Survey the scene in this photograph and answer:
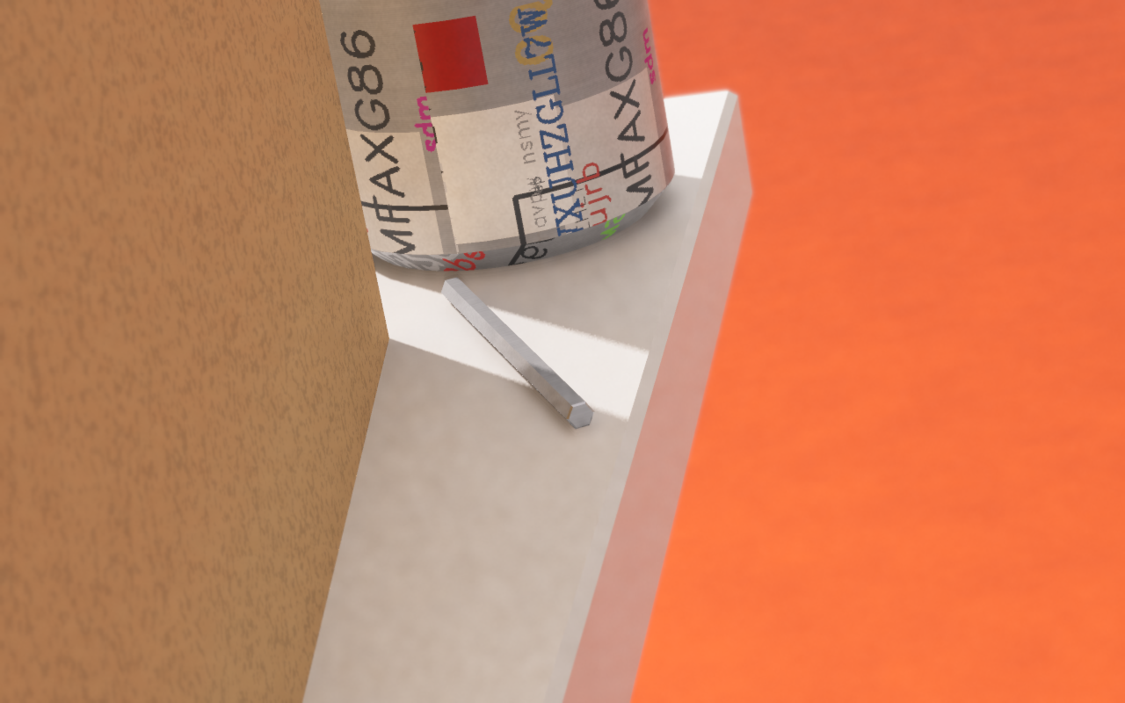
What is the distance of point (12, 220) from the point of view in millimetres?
266

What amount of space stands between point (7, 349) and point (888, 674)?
56.26 inches

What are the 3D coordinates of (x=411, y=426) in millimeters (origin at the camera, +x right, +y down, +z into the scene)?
(-27, 14, 471)

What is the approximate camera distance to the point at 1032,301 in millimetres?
2213

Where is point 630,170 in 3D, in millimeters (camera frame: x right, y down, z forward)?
(14, -38, 548)

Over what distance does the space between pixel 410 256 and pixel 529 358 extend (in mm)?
76

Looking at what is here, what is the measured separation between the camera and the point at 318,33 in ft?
1.598

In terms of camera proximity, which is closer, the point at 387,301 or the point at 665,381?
the point at 665,381

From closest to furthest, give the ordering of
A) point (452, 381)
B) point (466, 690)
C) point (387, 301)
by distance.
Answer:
point (466, 690), point (452, 381), point (387, 301)

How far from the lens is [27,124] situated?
0.277 metres

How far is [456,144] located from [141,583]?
0.814 ft

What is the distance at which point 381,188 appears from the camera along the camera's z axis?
0.545 metres

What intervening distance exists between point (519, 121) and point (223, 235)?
0.168 meters

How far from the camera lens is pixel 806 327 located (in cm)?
224.8

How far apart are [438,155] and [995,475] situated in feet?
4.633

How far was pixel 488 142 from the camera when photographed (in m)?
0.532

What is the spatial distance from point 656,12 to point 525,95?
292.9 centimetres

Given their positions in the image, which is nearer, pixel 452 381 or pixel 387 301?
pixel 452 381

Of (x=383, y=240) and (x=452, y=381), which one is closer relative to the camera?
(x=452, y=381)

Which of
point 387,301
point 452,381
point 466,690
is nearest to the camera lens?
point 466,690

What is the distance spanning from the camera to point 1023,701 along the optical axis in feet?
5.204

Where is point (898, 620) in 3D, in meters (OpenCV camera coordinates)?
(0.223, 0.178, 1.712)

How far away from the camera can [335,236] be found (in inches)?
18.52
